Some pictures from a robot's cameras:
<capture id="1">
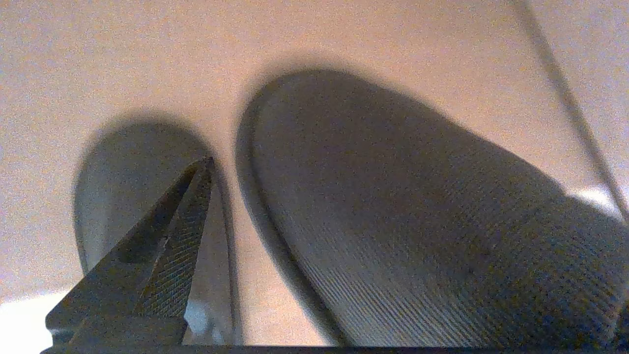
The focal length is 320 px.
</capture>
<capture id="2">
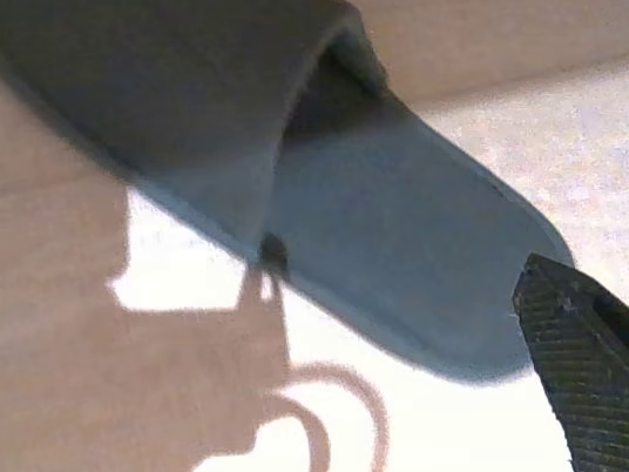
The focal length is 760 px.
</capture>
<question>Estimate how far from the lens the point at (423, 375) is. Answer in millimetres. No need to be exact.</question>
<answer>271</answer>
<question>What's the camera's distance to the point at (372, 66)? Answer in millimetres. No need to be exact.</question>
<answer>275</answer>
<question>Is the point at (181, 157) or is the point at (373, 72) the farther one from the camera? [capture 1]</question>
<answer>point at (373, 72)</answer>
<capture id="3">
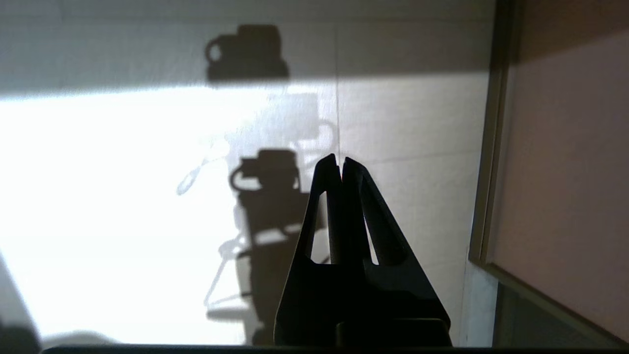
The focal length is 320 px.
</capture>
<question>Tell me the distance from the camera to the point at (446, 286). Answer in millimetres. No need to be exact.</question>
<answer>541</answer>
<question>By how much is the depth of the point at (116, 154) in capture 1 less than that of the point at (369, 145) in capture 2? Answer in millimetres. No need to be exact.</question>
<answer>47</answer>
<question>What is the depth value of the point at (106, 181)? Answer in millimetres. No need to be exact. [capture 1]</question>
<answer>225</answer>
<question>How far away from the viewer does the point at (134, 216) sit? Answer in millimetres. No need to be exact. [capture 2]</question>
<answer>245</answer>
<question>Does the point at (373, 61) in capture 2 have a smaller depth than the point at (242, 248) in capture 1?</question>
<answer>No.</answer>
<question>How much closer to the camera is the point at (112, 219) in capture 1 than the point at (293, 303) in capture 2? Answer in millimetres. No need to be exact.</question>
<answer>42</answer>
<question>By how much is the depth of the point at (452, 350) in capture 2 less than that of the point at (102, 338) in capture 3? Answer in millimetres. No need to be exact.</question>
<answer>152</answer>
